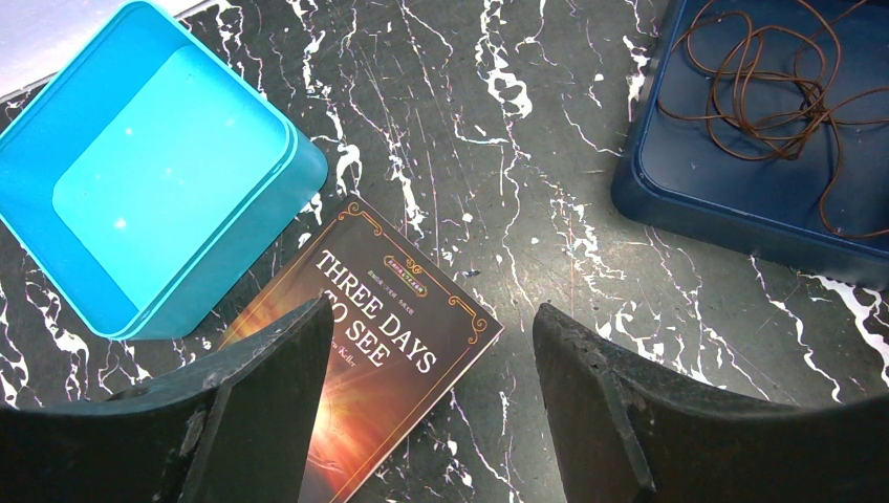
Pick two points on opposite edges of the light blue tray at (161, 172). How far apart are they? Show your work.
True span ≈ 19.8 cm
Edge pixels: (52, 280), (239, 78)
Span in the image = √((239 − 52)² + (280 − 78)²) = 275 px
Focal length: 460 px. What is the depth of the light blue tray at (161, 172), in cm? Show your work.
Depth = focal length × true span ÷ span in the image = 460 × 19.8 ÷ 275 = 33.1 cm
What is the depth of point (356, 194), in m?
0.33
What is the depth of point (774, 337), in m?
0.28
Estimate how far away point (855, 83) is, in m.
0.29
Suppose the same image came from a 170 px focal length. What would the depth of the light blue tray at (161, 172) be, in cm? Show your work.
Depth = focal length × true span ÷ span in the image = 170 × 19.8 ÷ 275 = 12.2 cm
